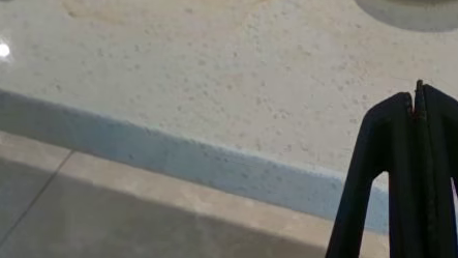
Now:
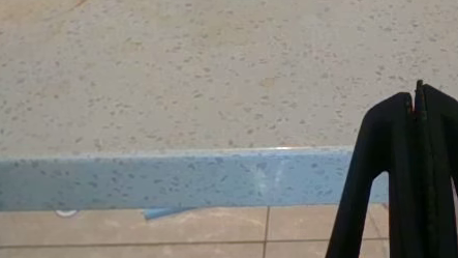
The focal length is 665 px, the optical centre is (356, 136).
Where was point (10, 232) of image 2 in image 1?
hidden
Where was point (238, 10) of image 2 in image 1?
[402, 44]
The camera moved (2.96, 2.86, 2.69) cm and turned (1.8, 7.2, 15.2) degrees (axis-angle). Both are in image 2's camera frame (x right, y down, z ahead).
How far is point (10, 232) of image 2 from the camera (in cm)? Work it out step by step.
Same point in image 1: hidden, so can't triangulate
Depth ≈ 130.4 cm
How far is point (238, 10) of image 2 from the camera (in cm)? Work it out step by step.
Same point in image 1: (402, 44)
Lens distortion: small
Without the rotation = (402, 44) rotated by (-1.8, -7.2, -15.2) degrees = (296, 67)
Disparity in x = 296 - 238 = 58 px
Pixels from centre = 296 - 356 = -60 px
Depth = (focal length × move right - pixels from centre × move ahead) / disparity = (665 × 2.96 - (-60) × 2.69) / 58 = (1968.4 - (-161.4)) / 58 = 2129.8 / 58 = 36.7 cm
